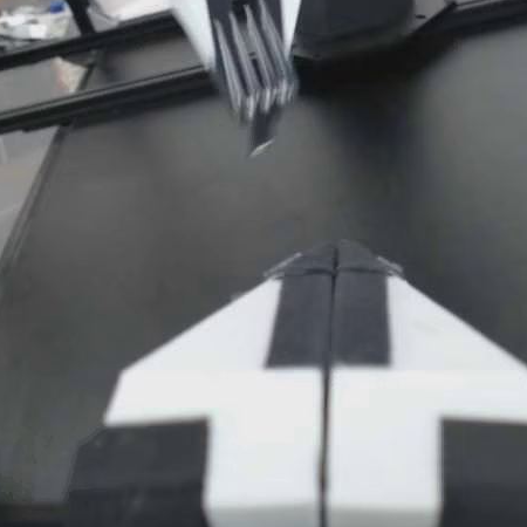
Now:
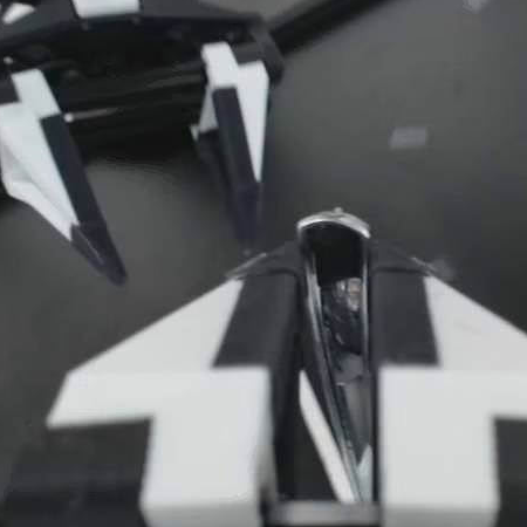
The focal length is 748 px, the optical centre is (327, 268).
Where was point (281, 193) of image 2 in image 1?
[432, 142]
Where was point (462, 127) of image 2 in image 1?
out of view
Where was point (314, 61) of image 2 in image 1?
[497, 46]
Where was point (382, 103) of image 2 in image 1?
out of view
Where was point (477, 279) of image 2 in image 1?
out of view
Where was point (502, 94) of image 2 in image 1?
out of view
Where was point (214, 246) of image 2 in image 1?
[356, 169]
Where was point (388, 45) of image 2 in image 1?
out of view
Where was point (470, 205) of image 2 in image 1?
out of view
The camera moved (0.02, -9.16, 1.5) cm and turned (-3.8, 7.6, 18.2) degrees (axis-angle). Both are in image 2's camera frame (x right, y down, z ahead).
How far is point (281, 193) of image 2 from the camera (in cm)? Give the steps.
Match in image 1: (432, 142)
Lens distortion: small
Corrected for the turn = (432, 142) rotated by (3.8, -7.6, -18.2) degrees = (282, 81)
Disparity in y = 81 - 193 = -112 px
Pixels from centre = 81 - 268 = -187 px
Depth = (focal length × move down - pixels from centre × move ahead) / disparity = (748 × (-9.16) - (-187) × 1.5) / (-112) = (-6851.68 - (-280.5)) / (-112) = -6571.18 / (-112) = 58.7 cm
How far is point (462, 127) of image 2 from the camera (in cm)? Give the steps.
Match in image 1: out of view, so can't triangulate
Depth ≈ 55.5 cm
